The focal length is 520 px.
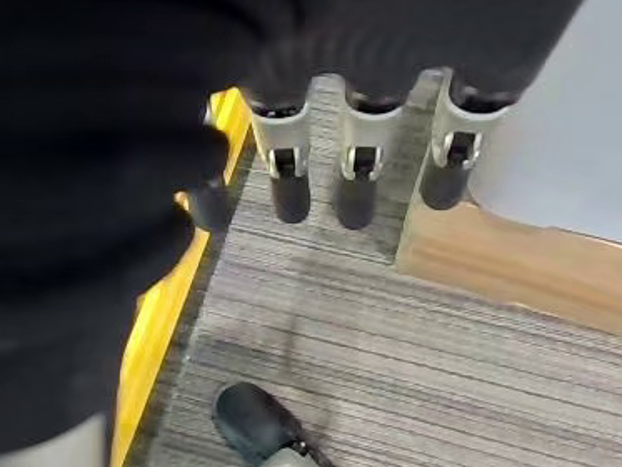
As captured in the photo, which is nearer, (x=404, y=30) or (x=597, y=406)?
(x=404, y=30)

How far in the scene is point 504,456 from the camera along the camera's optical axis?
61.3cm

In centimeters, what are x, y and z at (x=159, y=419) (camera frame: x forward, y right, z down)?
(61.5, -18.6, 22.9)

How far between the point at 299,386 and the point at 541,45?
0.58 m

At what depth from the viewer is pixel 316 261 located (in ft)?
2.30

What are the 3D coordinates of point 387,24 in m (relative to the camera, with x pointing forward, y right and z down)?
(0.093, 0.013, -0.035)

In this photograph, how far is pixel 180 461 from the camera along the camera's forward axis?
59.8cm

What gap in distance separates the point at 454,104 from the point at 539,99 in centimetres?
25.4

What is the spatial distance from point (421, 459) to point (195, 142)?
62.3 centimetres

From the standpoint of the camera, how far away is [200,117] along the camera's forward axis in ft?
0.24

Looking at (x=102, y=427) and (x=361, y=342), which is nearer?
(x=102, y=427)

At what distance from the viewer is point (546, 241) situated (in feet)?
1.76

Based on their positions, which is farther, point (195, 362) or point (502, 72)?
point (195, 362)

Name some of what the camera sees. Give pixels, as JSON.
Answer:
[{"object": "striped grey floor", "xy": [574, 434]}]

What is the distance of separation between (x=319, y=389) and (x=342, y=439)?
0.213 ft

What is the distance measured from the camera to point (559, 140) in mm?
415

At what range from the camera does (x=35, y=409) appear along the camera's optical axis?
7.8 cm

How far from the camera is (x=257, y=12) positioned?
73 mm
